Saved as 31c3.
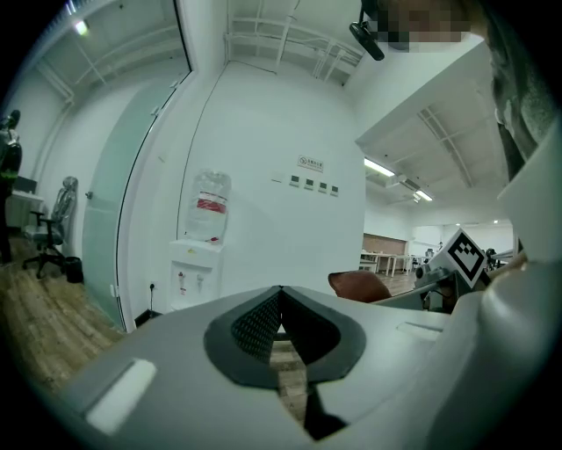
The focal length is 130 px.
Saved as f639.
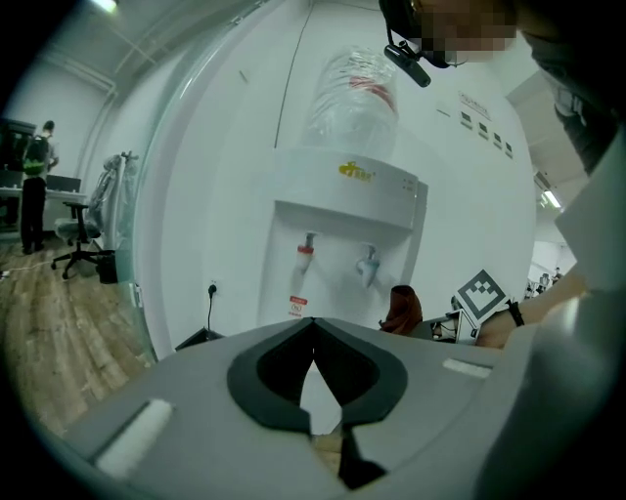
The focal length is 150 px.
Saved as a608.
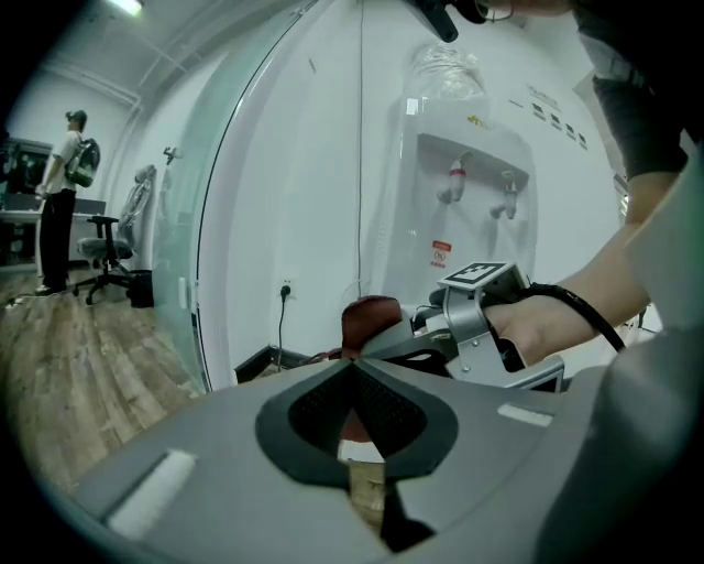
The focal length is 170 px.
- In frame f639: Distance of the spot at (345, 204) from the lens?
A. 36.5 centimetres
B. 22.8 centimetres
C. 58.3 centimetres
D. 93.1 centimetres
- B.
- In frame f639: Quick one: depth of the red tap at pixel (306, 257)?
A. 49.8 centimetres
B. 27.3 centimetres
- B.
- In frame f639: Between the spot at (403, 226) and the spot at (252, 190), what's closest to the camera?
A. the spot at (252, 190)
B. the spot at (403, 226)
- B.
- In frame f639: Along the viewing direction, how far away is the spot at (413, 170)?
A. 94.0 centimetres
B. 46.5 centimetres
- B.
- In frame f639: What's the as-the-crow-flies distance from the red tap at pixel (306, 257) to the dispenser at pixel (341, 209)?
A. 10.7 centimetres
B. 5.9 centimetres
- A.
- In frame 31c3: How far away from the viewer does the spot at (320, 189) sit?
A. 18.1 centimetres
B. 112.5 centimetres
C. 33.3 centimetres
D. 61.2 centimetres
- B.
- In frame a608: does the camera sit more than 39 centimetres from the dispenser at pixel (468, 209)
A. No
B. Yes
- A.
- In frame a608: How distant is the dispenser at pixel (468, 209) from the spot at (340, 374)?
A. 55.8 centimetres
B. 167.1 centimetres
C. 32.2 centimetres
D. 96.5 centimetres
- C.
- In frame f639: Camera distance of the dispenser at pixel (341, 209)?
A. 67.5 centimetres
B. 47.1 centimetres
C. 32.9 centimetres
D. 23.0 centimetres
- D.
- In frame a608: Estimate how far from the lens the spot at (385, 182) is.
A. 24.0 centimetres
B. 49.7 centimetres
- B.
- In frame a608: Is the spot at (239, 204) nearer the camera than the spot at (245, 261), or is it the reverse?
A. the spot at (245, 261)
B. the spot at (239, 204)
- B.
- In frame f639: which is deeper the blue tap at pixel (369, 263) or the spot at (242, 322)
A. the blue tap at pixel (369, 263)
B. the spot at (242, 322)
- B.
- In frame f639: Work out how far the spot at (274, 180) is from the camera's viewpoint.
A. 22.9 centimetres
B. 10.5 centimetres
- A.
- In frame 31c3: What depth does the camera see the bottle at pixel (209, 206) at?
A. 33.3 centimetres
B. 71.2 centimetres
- B.
